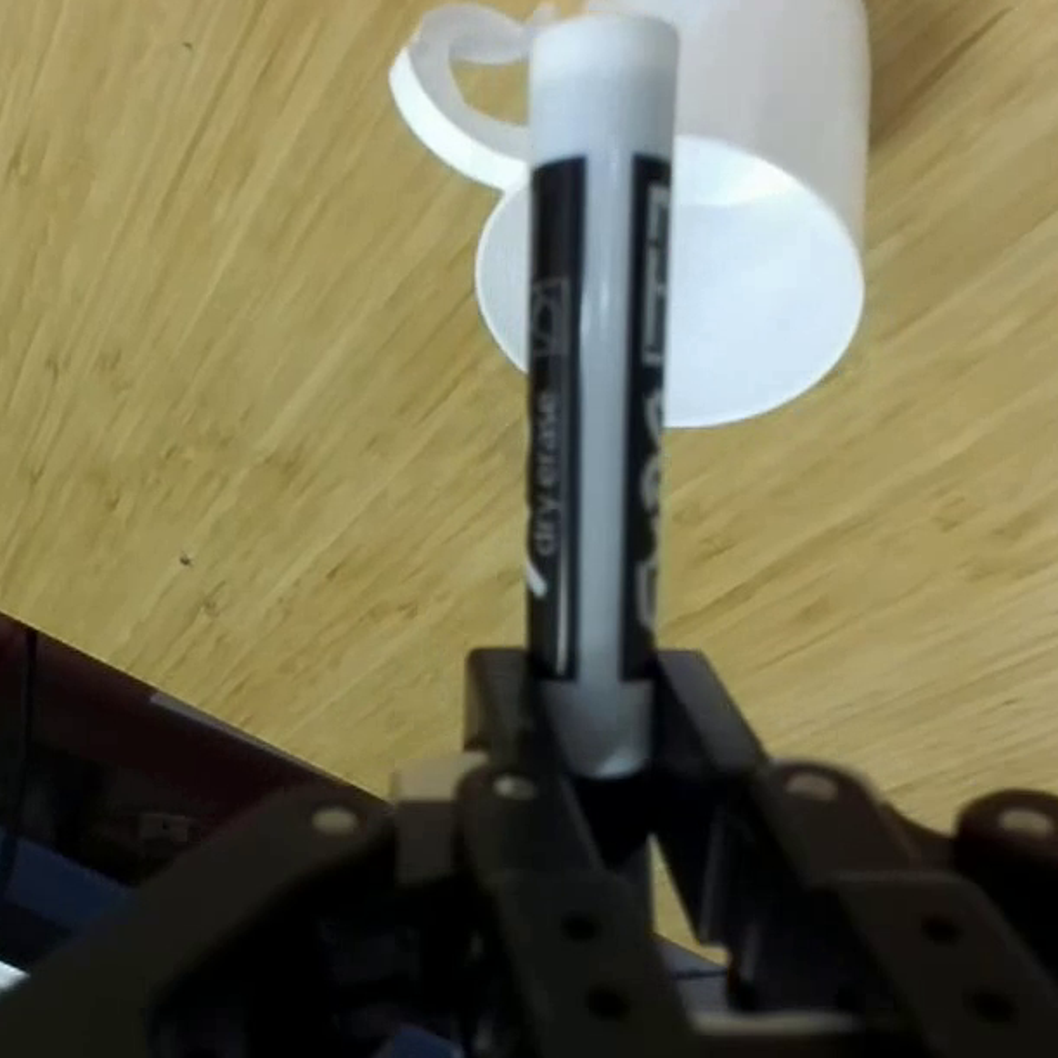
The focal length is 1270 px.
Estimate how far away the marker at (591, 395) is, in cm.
14.7
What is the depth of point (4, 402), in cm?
47.3
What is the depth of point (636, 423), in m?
0.151
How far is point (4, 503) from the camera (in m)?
0.531
